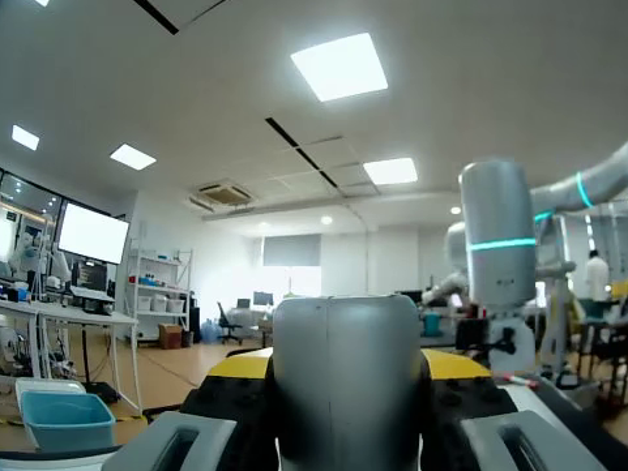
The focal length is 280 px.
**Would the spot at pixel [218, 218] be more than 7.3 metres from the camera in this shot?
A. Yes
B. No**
B

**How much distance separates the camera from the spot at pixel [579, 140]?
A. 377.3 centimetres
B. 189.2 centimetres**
B

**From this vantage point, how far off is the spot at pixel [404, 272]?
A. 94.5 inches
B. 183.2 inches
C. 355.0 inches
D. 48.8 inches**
B

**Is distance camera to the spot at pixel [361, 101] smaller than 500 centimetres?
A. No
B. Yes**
B

